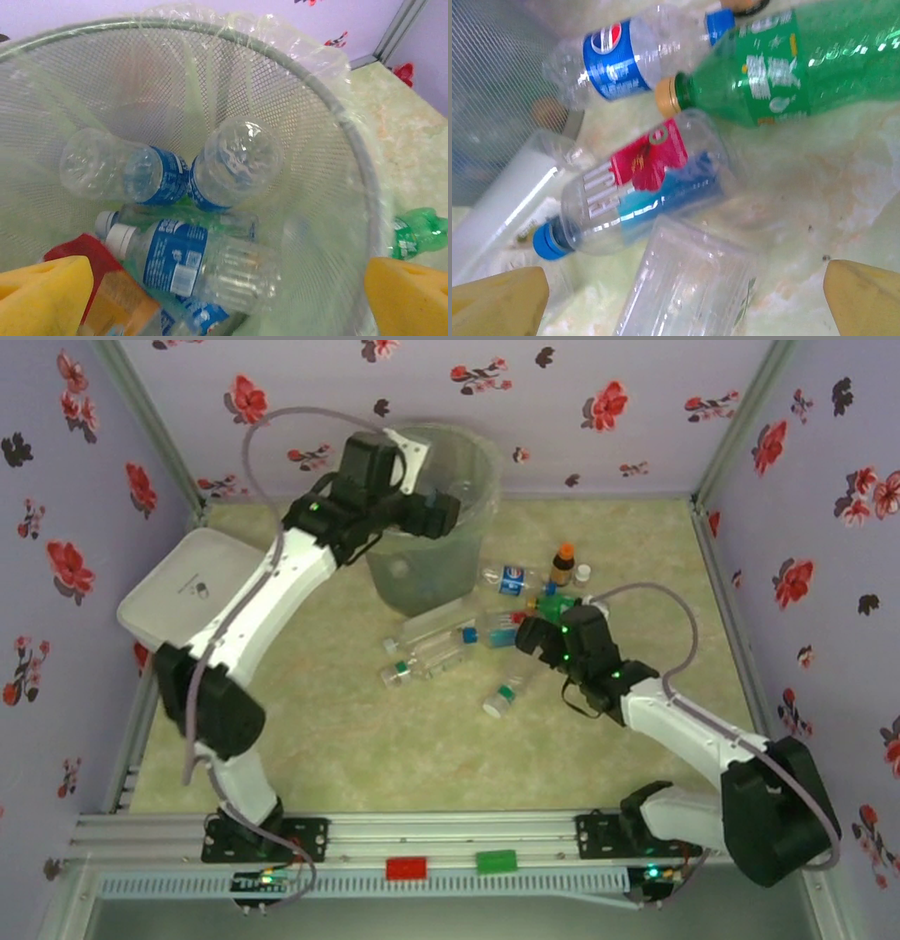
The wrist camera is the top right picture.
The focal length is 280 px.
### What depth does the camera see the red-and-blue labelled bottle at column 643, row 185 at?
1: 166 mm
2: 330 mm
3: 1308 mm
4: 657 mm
1

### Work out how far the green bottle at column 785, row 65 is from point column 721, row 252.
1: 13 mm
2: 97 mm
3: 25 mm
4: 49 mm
2

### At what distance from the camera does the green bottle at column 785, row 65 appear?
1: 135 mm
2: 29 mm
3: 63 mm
1

